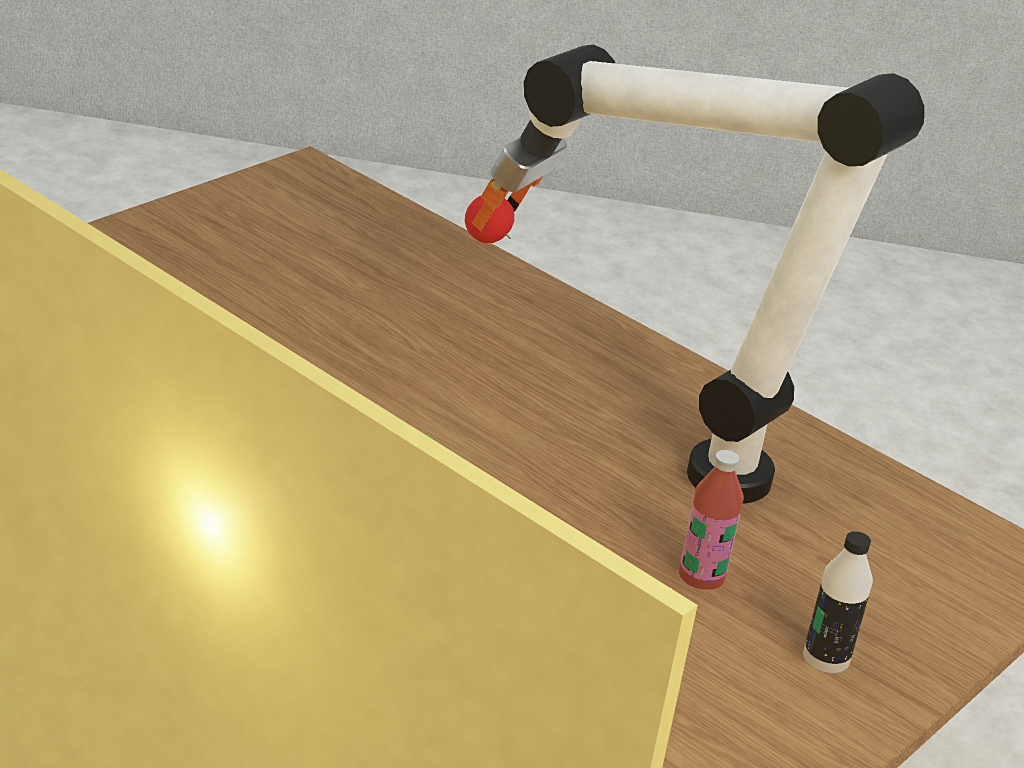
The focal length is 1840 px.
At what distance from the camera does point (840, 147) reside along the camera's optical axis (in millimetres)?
2247

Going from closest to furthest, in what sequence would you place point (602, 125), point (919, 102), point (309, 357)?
point (919, 102)
point (309, 357)
point (602, 125)

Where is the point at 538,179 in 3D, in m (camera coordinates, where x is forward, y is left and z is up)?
(2.728, -0.039, 0.304)

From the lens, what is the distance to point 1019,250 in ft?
15.341

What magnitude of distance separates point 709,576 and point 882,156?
0.584 m

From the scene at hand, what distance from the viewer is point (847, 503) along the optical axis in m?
2.614

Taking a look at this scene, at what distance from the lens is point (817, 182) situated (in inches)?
91.08

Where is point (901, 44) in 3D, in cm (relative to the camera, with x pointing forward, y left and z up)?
(442.7, -94.0, 81.9)

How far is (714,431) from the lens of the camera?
8.356 feet

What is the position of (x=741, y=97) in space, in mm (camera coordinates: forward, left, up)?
(2341, -293, 365)

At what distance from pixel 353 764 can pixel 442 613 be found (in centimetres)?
28.1

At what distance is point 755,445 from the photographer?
2562 millimetres

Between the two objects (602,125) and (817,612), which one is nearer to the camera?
(817,612)

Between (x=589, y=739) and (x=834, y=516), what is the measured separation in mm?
1036

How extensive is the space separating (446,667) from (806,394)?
7.965ft

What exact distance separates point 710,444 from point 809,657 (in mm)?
406

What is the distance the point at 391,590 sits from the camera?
175.4cm

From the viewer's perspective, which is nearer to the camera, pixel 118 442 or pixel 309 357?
pixel 118 442

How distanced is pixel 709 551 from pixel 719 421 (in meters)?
0.230

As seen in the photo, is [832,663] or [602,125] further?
[602,125]

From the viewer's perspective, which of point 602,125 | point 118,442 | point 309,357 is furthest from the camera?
point 602,125

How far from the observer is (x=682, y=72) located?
95.36 inches

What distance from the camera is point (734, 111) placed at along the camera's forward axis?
2.348 meters
